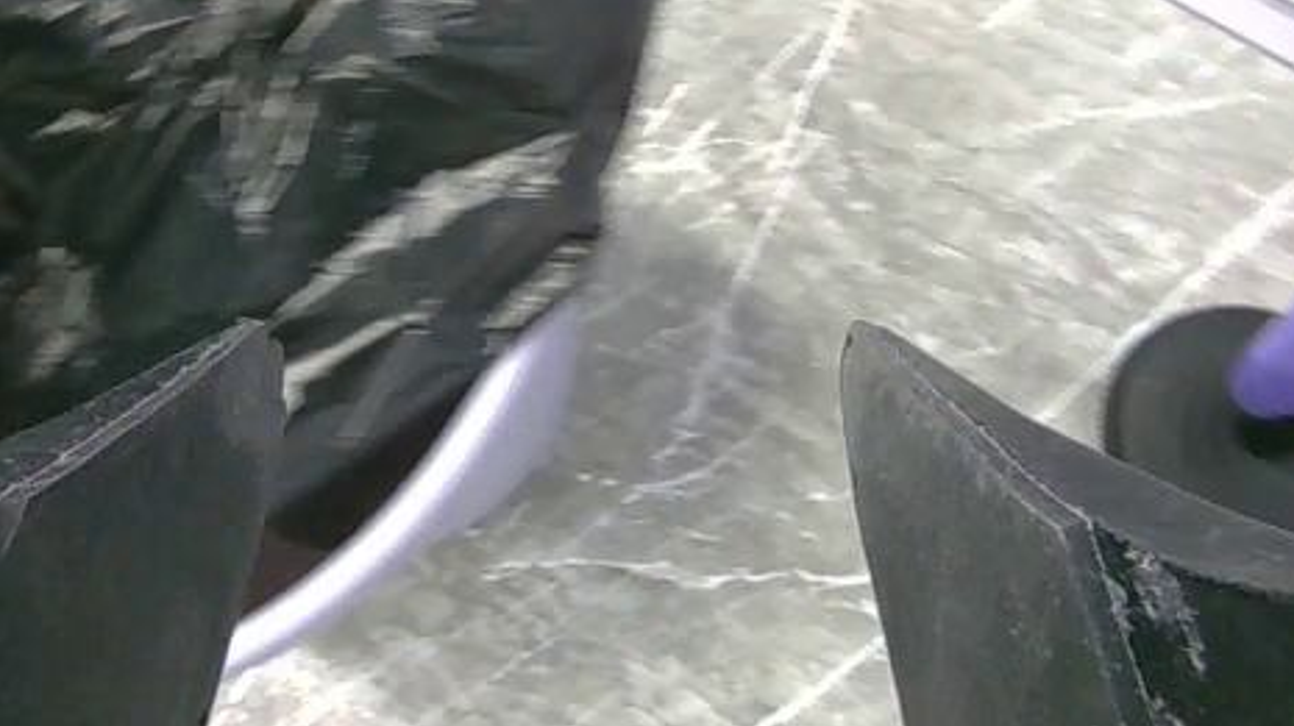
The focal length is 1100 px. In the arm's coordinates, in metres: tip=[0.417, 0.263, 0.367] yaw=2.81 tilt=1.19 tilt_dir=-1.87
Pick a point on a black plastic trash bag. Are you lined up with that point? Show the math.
Black plastic trash bag: at (301, 20)
Where the gripper would land if lowered vertically: (661, 497)
Error right in the picture ≈ -0.063 m
Error up in the picture ≈ 0.081 m
Picture right, in the arm's axes = (cos(yaw), sin(yaw)) = (cos(2.81), sin(2.81)) = (-0.946, 0.326)
Picture up, in the arm's axes = (-sin(yaw), cos(yaw)) = (-0.326, -0.946)
Move = error right × picture right + error up × picture up = -0.063 × (-0.946, 0.326) + 0.081 × (-0.326, -0.946) = (0.033, -0.097) m
New position = tip + move = (0.417, 0.263) + (0.033, -0.097) = (0.450, 0.166) m
Length of the move = √(0.033² + (-0.097)²) = 0.102 m
Lined up (within 0.02 m)? 0.102 ≥ 0.02, so no
